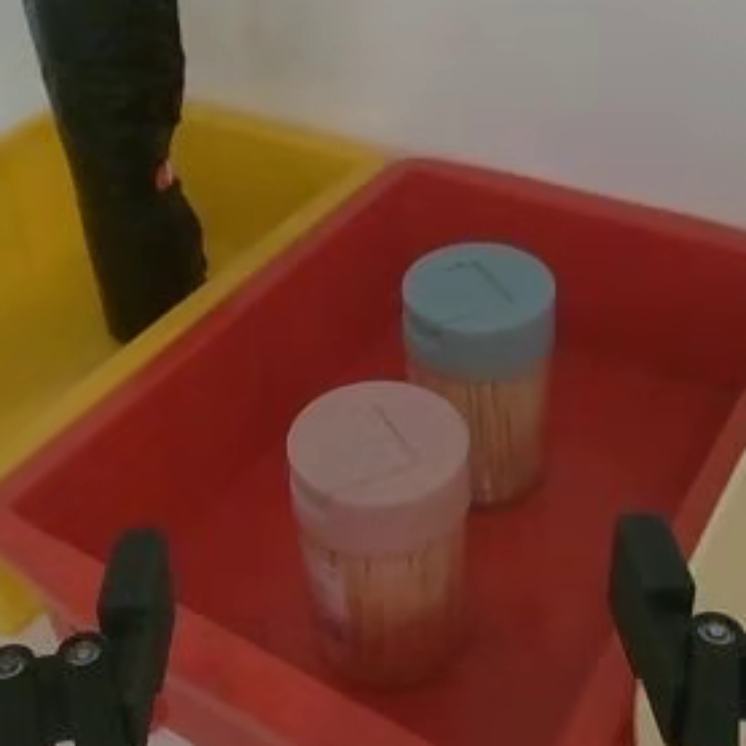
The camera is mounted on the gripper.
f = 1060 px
With the gripper opened to 0.8 inches, will the pink-lidded jar at <374, 527> fit between the fingers? (Y/N)
N.
how long the pink-lidded jar at <374, 527> in real life
Use inches. Tell me briefly.
It's about 3.6 inches long.
The blue-lidded jar at <481, 363> is how far from the pink-lidded jar at <374, 527>, in inches? Tell me briefly.
Roughly 3.2 inches in a straight line.
Which sits in front relative to the camera, the blue-lidded jar at <481, 363> or the pink-lidded jar at <374, 527>? Tell me briefly.
The pink-lidded jar, by the look of it.
